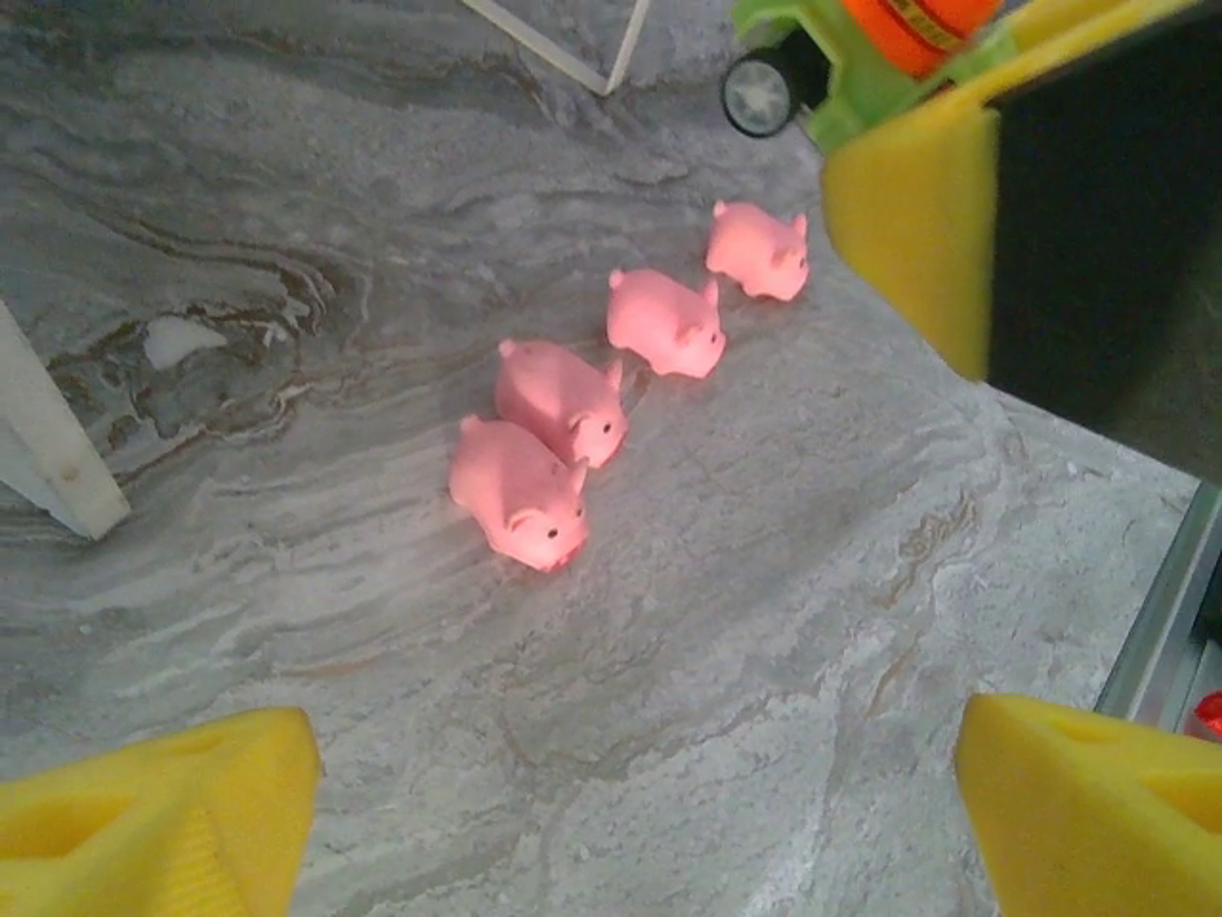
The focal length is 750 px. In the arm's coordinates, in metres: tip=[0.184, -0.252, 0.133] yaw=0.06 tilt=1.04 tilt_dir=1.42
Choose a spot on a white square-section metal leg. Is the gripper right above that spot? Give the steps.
White square-section metal leg: pixel (527, 37)
Going straight down, the gripper lands at: (476, 835)
Error right in the picture ≈ -0.013 m (measured parallel to the ground, though from here the point appears right of the landing spot)
Error up in the picture ≈ 0.339 m
Picture right, in the arm's axes = (cos(yaw), sin(yaw)) = (cos(0.06), sin(0.06)) = (0.998, 0.060)
Picture up, in the arm's axes = (-sin(yaw), cos(yaw)) = (-0.060, 0.998)
Move = error right × picture right + error up × picture up = -0.013 × (0.998, 0.060) + 0.339 × (-0.060, 0.998) = (-0.033, 0.338) m
New position = tip + move = (0.184, -0.252) + (-0.033, 0.338) = (0.151, 0.086) m
Distance to move = √((-0.033)² + 0.338²) = 0.340 m
Lined up (within 0.02 m)? 0.340 ≥ 0.02, so no
